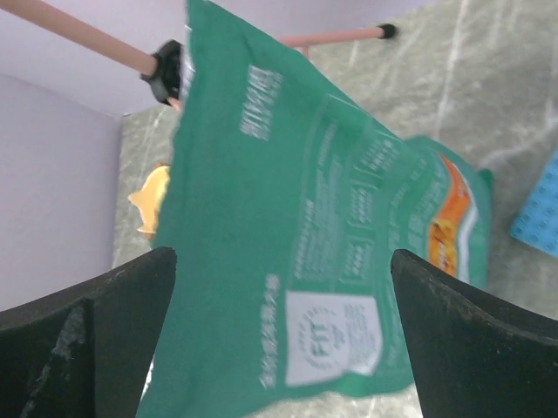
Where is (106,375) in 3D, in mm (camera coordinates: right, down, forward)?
(-44, 43, 98)

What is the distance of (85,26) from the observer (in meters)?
0.321

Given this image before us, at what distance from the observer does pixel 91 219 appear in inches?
35.05

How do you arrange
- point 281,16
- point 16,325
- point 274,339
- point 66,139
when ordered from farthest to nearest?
point 66,139 → point 281,16 → point 274,339 → point 16,325

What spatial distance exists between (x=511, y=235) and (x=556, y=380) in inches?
16.37

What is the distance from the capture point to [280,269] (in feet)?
0.699

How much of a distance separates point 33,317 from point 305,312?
162 millimetres

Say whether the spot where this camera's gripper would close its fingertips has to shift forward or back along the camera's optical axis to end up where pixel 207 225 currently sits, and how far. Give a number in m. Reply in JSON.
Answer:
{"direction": "forward", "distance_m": 0.039}

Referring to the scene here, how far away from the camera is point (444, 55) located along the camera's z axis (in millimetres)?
477

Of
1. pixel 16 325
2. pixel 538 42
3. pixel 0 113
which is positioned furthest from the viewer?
pixel 0 113

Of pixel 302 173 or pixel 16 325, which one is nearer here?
pixel 16 325

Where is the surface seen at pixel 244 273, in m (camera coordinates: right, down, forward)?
(-0.018, 0.034, 0.200)

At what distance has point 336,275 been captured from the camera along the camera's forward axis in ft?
0.782

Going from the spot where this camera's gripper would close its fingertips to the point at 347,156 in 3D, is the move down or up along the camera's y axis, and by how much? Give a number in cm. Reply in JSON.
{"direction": "up", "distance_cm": 5.2}

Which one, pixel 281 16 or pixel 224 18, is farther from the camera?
pixel 281 16

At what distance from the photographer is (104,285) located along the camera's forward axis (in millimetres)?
102

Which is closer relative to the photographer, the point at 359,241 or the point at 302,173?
the point at 302,173

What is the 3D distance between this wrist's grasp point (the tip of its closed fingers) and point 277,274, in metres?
0.066

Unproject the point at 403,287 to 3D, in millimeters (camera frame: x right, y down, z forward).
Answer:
(44, 28, 131)

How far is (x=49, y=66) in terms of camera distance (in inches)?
28.54

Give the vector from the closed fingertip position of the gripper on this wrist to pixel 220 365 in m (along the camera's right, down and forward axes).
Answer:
(-0.031, 0.061, 0.042)

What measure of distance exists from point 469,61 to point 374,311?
0.369 m

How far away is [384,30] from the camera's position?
0.513 metres

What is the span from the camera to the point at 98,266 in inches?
35.22

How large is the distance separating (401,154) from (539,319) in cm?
19.3

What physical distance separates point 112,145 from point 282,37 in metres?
0.553

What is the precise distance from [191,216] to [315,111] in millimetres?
96
